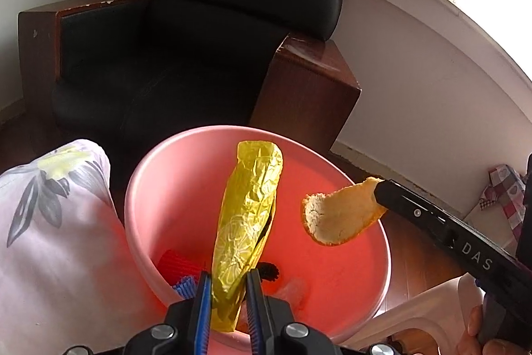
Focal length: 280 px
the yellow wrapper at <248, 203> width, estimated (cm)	2.4
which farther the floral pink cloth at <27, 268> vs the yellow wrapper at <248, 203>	floral pink cloth
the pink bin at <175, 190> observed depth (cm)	27.5
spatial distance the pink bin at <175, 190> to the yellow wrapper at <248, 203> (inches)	6.2
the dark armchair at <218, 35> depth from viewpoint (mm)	832
